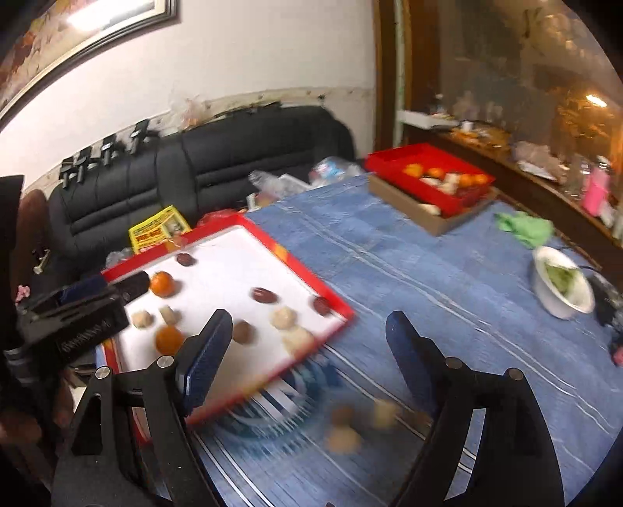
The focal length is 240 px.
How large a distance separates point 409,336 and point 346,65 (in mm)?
1682

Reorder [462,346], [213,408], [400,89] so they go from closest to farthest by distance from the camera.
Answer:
[213,408] < [462,346] < [400,89]

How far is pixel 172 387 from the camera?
0.064m

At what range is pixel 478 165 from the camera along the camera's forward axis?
26.58 inches

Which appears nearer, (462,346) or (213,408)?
(213,408)

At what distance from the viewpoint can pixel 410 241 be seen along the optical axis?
375 millimetres

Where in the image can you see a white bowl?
[545,293]

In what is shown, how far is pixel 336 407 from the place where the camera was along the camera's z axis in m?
0.177

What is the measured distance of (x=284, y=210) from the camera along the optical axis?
0.458 meters

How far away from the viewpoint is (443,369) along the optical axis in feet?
0.225

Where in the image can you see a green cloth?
(526,228)

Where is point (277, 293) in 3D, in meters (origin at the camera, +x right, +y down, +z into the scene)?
(-0.039, 0.050, 0.297)

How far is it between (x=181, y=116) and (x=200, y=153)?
0.261 metres

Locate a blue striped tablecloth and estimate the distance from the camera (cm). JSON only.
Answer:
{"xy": [389, 254], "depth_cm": 35.5}

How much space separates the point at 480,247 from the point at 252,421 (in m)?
0.440

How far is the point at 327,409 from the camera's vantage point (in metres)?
0.190

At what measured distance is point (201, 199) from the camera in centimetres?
104.9

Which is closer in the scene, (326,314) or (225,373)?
(225,373)

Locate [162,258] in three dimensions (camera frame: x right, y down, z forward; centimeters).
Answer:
(-23.3, 0.7, 33.2)

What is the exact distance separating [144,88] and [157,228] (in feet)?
2.684
